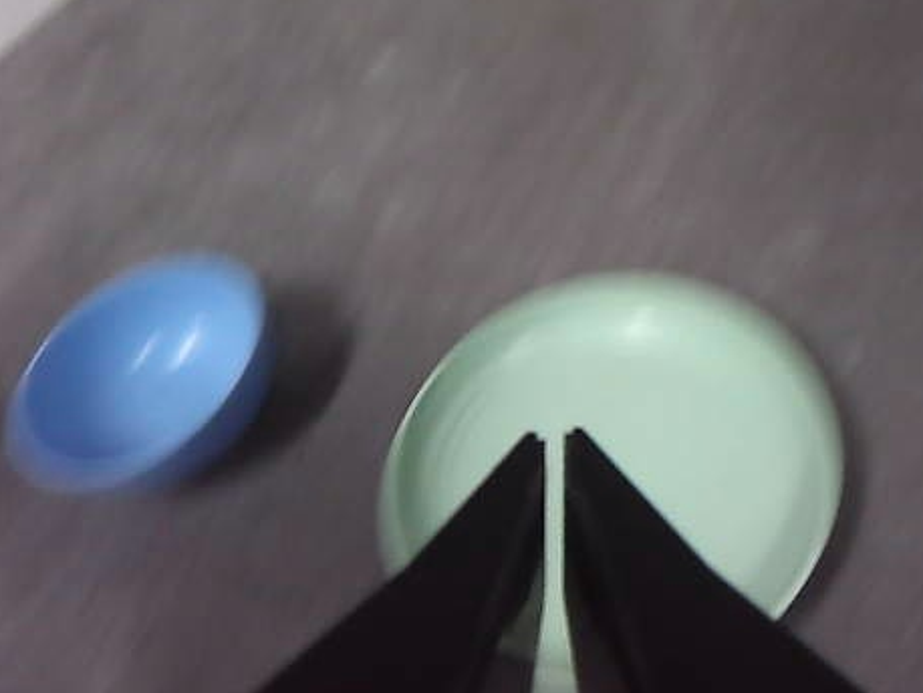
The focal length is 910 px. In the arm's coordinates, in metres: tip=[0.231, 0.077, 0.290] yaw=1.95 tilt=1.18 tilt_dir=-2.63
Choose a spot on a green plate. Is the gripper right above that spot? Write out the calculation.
Green plate: pixel (676, 409)
Spot straight below the gripper: below the picture
Error right in the picture ~ -0.017 m
Error up in the picture ~ 0.182 m
Picture right, in the arm's axes = (cos(yaw), sin(yaw)) = (cos(1.95), sin(1.95)) = (-0.370, 0.929)
Picture up, in the arm's axes = (-sin(yaw), cos(yaw)) = (-0.929, -0.370)
Move = error right * picture right + error up * picture up = -0.017 * (-0.370, 0.929) + 0.182 * (-0.929, -0.370) = (-0.163, -0.083) m
Goal = tip + move = (0.231, 0.077) + (-0.163, -0.083) = (0.068, -0.006) m
Length of the move = sqrt((-0.163)**2 + (-0.083)**2) = 0.183 m
Lined up (within 0.02 m)? 0.183 >= 0.02, so no
